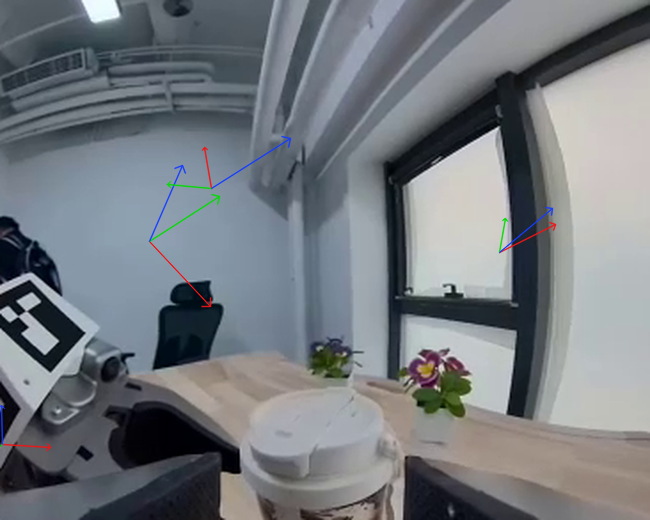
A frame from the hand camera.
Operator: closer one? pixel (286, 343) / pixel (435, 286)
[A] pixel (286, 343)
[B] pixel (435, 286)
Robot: B
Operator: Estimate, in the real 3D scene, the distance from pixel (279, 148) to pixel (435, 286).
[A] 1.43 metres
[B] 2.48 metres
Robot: A
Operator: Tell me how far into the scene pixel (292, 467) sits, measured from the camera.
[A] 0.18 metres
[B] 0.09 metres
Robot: B
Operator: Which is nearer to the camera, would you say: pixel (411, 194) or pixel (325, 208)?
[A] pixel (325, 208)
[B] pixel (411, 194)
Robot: B
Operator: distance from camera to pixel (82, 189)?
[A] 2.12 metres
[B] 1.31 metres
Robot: A
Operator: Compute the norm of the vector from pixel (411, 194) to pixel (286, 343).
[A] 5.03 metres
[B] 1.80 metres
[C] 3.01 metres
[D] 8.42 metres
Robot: B
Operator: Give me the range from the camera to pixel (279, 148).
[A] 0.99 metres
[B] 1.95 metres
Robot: B
